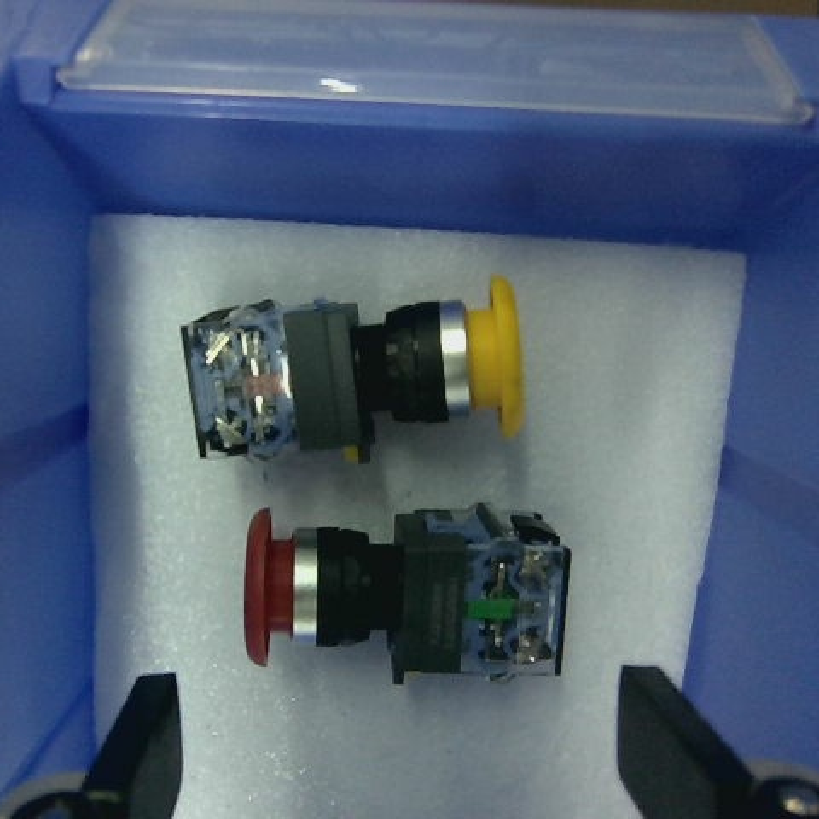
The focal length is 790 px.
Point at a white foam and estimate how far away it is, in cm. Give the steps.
Pixel: (628, 325)
Endpoints: (94, 513), (705, 540)
Size in the image = √((705 - 94)² + (540 - 513)²) = 612 px
Physical size ≈ 16.9 cm
Depth = focal length · physical size / size in the image = 790 · 16.9 / 612 = 21.8 cm
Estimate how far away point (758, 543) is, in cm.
19.1
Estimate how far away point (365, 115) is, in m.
0.168
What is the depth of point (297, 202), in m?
0.204
